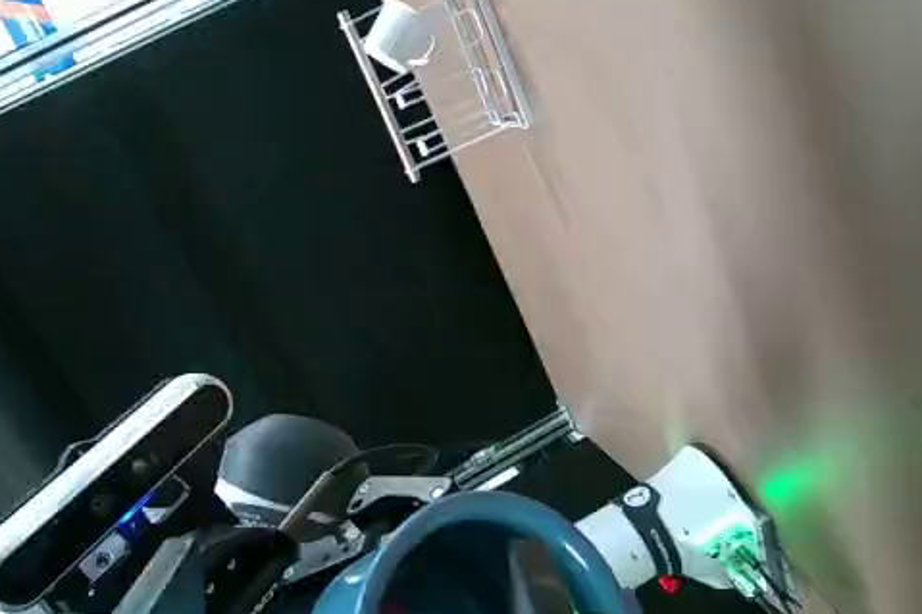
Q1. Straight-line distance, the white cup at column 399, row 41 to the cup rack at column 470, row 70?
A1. My estimate is 208 millimeters.

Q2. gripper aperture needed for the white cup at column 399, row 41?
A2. 82 millimeters, roughly.

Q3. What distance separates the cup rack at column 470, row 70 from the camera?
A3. I'd say 1131 millimeters.

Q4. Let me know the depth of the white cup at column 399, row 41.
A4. 954 millimeters, roughly.

